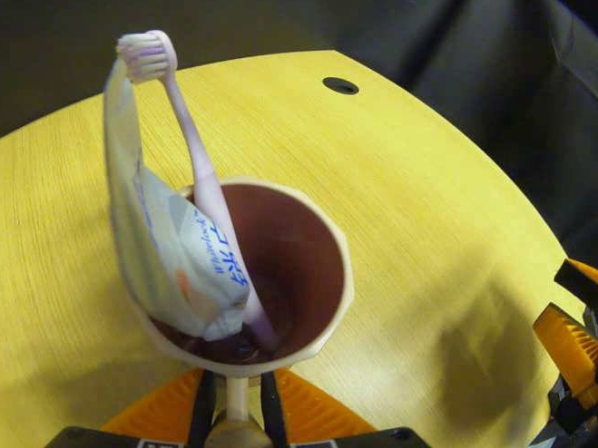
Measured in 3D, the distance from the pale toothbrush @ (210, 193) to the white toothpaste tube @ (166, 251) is 3.7 centimeters.
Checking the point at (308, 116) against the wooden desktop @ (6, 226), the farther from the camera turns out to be the point at (308, 116).
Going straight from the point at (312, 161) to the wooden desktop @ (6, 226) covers 33.7 centimeters.
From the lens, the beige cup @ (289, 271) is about 14.7 centimeters away.
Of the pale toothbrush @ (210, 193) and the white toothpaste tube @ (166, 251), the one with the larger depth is the pale toothbrush.
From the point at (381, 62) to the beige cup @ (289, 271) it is 62.0 centimeters.
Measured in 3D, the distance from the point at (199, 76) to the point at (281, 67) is 13.9 centimeters.
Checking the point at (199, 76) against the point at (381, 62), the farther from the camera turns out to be the point at (381, 62).
